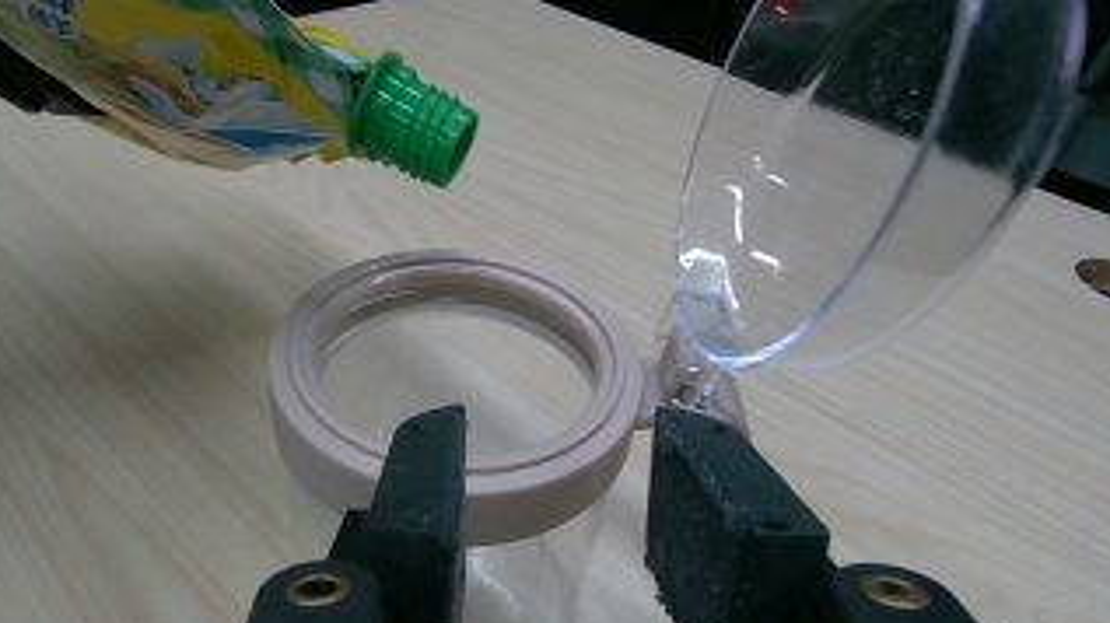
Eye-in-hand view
If you measured the small green cap with a tape, what would you get along its longest side? (in centimeters) Tell me briefly.
2.3 cm.

i wonder if the small green cap is wider than 4 cm
Reply YES or NO.
NO

What's the camera depth reading for the small green cap? (in centimeters) Tell me briefly.
Looks like 14.4 cm.

